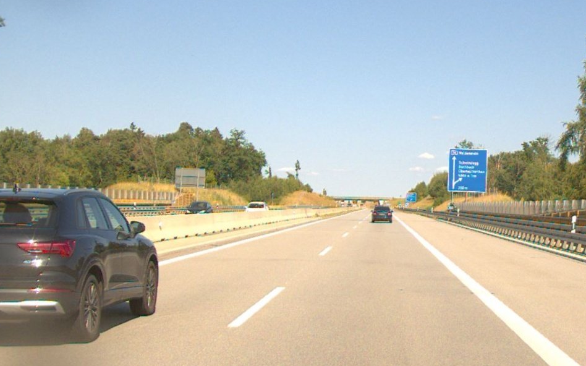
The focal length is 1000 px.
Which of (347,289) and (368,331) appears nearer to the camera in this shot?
(368,331)

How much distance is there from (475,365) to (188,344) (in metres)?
3.17

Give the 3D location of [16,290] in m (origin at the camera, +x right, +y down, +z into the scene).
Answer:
(-2.38, 0.89, 9.00)

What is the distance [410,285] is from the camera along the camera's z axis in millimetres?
18836

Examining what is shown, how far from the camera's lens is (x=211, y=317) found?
43.7 feet

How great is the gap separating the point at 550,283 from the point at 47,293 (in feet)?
40.0

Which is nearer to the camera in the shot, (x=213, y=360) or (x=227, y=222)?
(x=213, y=360)

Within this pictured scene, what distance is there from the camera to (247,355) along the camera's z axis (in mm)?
10121

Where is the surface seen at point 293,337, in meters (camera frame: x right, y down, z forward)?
(0.01, 1.67, 11.34)

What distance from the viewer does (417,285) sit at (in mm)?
18831

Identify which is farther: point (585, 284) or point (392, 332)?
point (585, 284)

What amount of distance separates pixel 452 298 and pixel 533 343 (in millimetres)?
5339

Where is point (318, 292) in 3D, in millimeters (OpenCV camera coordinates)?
(431, 1798, 17243)

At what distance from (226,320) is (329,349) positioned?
261cm

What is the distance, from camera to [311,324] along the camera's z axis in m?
12.6

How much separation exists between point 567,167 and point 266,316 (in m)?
54.3

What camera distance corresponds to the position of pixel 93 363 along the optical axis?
31.1 ft

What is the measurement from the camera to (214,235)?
4016 centimetres

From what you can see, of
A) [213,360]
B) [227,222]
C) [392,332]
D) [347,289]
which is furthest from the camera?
[227,222]

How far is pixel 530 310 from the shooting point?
46.9 ft

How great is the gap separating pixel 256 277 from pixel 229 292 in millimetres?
3517

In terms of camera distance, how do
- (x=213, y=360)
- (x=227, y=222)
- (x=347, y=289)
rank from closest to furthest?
1. (x=213, y=360)
2. (x=347, y=289)
3. (x=227, y=222)

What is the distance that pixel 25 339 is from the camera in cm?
888
